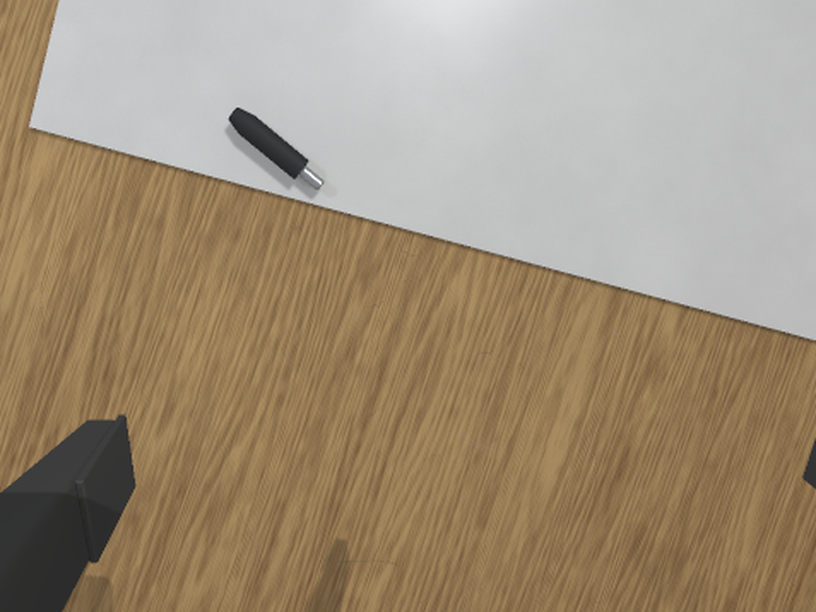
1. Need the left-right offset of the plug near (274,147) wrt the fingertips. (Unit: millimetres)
46 millimetres left.
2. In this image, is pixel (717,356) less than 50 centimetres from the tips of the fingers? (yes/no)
Yes.
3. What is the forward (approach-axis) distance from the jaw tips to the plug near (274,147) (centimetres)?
Roughly 16.2 centimetres.
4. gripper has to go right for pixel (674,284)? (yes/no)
Yes.
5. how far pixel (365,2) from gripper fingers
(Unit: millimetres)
Roughly 212 millimetres.
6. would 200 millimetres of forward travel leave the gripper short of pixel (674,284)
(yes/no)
No.
